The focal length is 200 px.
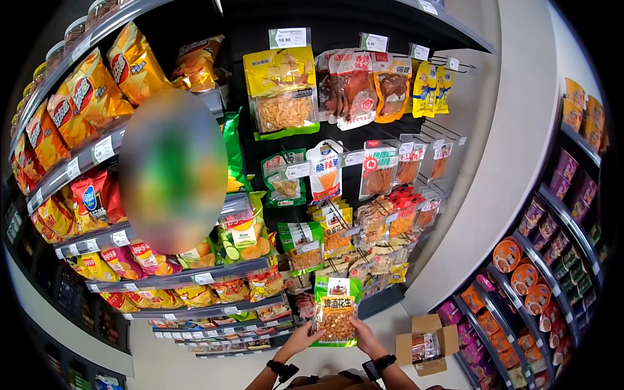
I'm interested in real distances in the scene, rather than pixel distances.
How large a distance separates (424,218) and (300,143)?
79.6cm

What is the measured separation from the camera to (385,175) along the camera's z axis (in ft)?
2.39

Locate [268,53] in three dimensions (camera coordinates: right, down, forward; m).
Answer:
(-0.097, -0.345, 0.397)

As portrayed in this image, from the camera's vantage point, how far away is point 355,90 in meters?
0.47

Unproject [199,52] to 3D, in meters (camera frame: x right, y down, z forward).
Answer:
(-0.243, -0.315, 0.315)

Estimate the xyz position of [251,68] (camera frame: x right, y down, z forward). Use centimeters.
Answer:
(-13.7, -30.5, 40.6)

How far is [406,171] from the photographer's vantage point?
78.6cm

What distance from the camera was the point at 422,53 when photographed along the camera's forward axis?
1.247 feet

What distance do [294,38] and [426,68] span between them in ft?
1.71

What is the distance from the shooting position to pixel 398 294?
1347 mm

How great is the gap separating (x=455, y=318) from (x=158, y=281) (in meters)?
1.82

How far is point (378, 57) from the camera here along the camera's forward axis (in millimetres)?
482

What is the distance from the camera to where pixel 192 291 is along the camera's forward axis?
581mm

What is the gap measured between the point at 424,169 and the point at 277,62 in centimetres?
74.4

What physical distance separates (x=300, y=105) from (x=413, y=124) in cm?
65.5

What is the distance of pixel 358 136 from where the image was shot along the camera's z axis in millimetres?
876

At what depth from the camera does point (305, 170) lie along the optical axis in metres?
0.48
